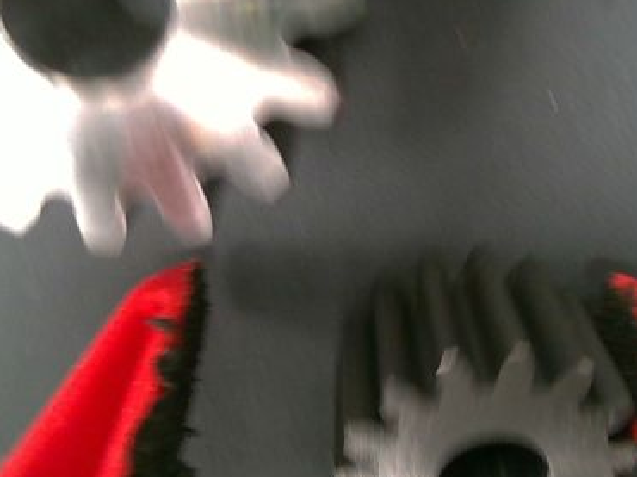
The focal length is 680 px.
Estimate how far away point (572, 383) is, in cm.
8.0
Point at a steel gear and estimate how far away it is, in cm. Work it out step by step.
Pixel: (484, 398)
Endpoints: (338, 401), (630, 401)
Size in the image = 630 - 338 = 292 px
True size ≈ 3.6 cm
Depth = focal length · true size / size in the image = 680 · 3.6 / 292 = 8.4 cm
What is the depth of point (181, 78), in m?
0.065
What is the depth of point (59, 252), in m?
0.106
